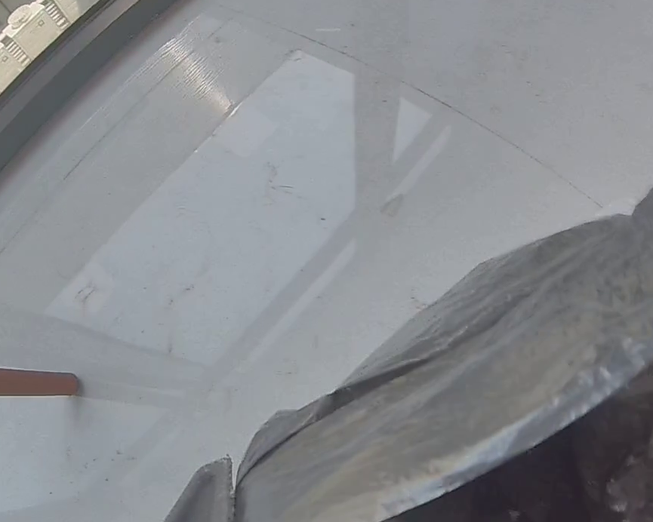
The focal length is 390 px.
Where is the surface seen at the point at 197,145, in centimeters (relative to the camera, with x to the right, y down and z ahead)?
(-16.6, -15.5, 49.2)

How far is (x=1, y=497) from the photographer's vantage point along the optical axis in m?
0.337

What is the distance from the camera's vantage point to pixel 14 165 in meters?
0.506

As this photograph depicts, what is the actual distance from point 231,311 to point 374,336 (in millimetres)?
153

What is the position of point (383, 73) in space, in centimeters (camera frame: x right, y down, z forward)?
(8.6, -25.1, 51.5)

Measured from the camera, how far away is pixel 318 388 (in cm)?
38.6

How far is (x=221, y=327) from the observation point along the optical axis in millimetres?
409

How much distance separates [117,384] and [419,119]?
1.586 feet

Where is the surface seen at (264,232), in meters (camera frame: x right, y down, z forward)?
(-0.069, -0.032, 0.444)

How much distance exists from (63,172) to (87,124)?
9.1 centimetres

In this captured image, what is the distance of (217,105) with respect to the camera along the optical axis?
513 mm

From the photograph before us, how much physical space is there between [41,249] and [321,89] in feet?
1.478

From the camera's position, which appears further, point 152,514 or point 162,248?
point 162,248

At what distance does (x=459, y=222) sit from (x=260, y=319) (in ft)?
0.791

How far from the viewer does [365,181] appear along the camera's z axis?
0.460 metres

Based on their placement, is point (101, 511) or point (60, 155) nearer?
point (101, 511)

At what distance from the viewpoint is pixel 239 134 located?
49.3cm

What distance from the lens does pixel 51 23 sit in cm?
50.6

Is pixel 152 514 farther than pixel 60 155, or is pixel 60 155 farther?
pixel 60 155

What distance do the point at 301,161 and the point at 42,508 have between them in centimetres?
53.4

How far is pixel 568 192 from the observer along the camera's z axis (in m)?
0.445
